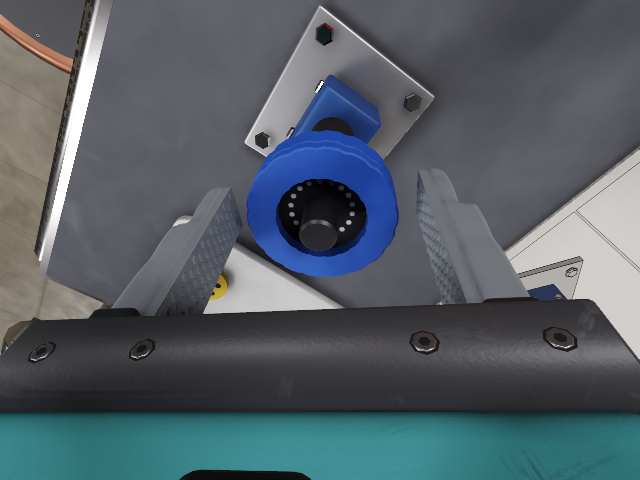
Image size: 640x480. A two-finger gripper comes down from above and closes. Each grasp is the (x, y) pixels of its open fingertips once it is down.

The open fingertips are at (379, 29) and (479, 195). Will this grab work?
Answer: No

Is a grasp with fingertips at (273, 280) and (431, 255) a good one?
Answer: No

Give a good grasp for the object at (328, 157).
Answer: [[230, 184], [418, 209]]

